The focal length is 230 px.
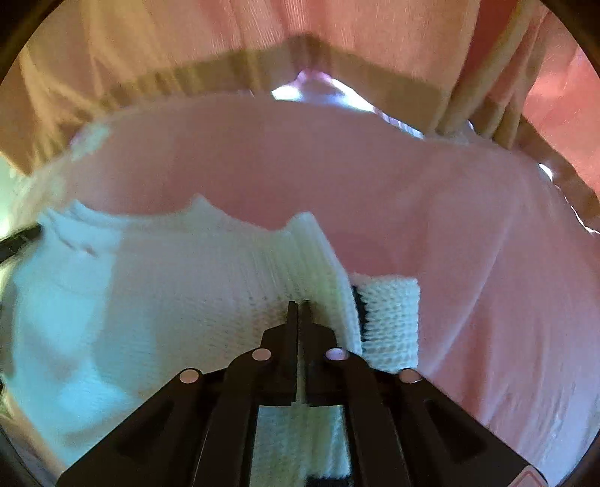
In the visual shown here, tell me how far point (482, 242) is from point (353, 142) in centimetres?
16.3

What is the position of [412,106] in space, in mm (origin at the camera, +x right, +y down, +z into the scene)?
(128, -162, 207)

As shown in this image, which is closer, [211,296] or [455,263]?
[211,296]

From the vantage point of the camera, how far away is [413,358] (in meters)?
0.105

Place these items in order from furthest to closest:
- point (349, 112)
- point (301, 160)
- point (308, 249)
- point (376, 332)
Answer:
point (349, 112) → point (301, 160) → point (308, 249) → point (376, 332)

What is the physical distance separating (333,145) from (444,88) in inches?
5.69

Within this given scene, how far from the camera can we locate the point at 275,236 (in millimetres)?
152

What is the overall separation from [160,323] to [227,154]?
6.66 inches

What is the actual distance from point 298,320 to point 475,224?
18.8cm

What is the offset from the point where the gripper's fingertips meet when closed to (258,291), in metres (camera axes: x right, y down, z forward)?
(-0.026, -0.011, 0.007)

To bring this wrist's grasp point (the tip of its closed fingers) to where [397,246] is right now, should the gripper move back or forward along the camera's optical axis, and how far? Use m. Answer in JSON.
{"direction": "forward", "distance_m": 0.036}

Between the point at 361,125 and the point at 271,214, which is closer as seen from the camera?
the point at 271,214

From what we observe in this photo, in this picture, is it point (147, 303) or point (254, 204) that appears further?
point (254, 204)

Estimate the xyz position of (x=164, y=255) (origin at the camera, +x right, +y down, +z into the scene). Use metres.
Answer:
(-0.101, 0.005, 0.152)

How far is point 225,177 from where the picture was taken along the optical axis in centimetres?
20.1

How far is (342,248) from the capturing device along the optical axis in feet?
0.545

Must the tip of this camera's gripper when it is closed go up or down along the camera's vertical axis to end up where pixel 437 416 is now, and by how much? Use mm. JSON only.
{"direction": "down", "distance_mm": 17}

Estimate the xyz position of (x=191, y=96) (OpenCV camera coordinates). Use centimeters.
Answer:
(-16.5, -23.0, 26.8)

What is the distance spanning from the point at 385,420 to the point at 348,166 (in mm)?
199

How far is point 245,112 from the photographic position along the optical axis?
0.804 ft

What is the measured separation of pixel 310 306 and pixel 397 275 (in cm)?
7.5

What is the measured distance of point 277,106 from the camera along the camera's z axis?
0.250m

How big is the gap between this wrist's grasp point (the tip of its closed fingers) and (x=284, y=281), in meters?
0.021

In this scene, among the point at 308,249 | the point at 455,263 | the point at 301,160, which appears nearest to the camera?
the point at 308,249

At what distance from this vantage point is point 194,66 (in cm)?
22.1

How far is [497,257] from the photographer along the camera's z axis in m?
0.160

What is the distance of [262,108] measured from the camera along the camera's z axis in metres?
0.249
